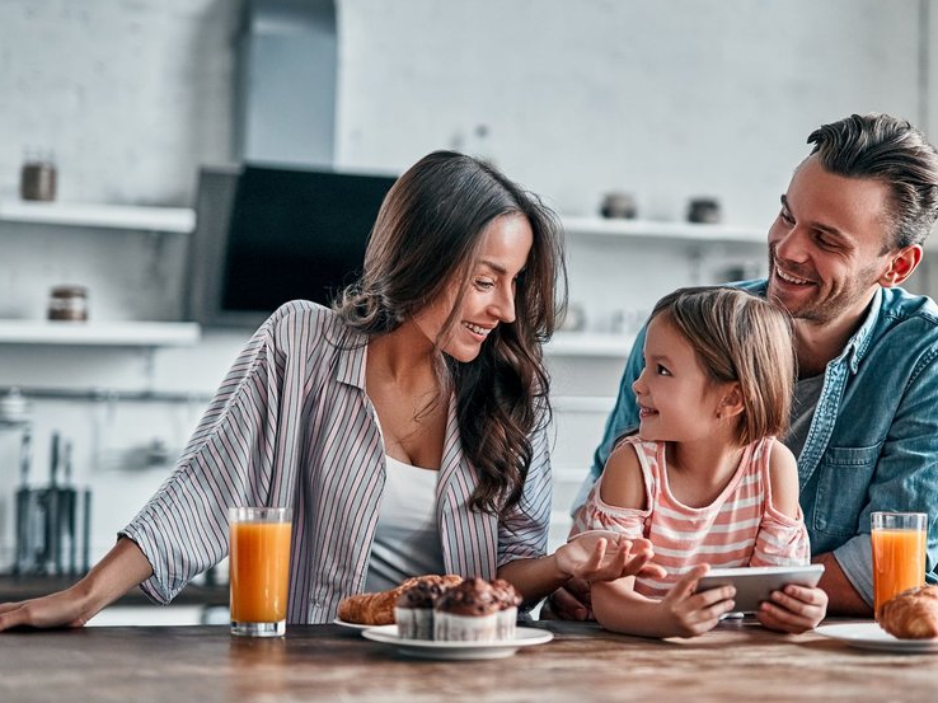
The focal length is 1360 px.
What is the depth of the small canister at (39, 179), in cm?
451.2
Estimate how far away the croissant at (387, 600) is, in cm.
173.3
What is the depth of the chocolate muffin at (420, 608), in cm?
154.3
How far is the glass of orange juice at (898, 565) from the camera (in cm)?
187.0
